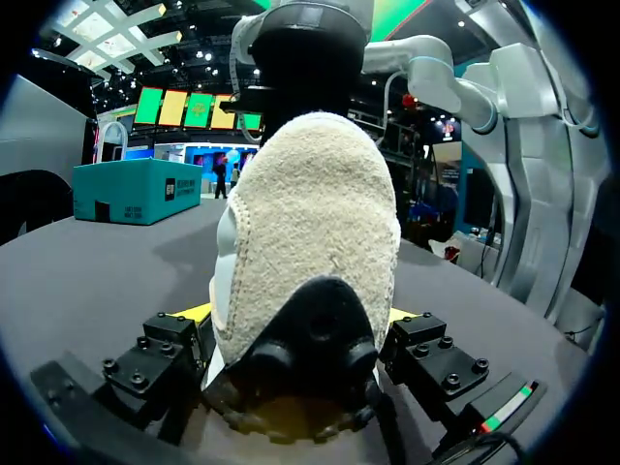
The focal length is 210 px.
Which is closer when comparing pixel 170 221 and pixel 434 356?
pixel 434 356

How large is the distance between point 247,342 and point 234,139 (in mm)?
5500

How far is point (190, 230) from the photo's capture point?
1.162ft

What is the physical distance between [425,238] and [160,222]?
10.170 feet

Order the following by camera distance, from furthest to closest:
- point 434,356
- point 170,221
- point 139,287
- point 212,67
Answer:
point 212,67 > point 170,221 > point 139,287 > point 434,356

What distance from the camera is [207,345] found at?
7.7 centimetres

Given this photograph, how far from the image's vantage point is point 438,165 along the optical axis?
282.2 centimetres

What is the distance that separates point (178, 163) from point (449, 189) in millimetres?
3412

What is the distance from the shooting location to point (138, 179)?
12.13 inches

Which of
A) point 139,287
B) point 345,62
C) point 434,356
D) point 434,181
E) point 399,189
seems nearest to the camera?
point 434,356

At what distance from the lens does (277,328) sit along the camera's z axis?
2.10 inches

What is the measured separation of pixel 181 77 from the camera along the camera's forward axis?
3.730m

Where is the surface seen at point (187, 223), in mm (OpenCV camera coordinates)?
(-257, -19, 402)

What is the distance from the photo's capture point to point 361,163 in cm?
6.4

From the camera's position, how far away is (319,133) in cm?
6.2

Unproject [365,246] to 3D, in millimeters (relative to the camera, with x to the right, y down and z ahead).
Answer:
(19, 4, 61)

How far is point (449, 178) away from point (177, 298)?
11.724 ft

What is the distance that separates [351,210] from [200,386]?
0.095 meters

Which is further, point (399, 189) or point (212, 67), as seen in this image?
point (212, 67)

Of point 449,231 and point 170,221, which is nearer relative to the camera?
point 170,221

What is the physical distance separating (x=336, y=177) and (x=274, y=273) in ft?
0.115

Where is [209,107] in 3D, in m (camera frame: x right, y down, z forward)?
(-2.510, -3.333, 4.314)

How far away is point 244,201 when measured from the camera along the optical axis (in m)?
0.062
